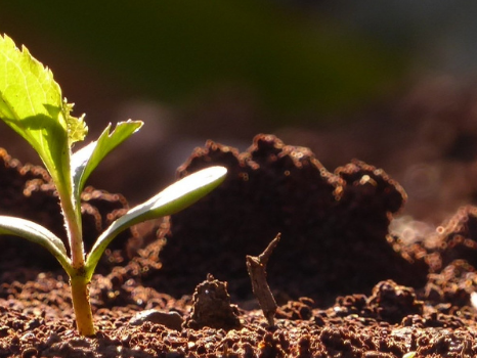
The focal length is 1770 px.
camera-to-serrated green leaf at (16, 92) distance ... 0.23 meters
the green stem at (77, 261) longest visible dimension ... 0.02 meters
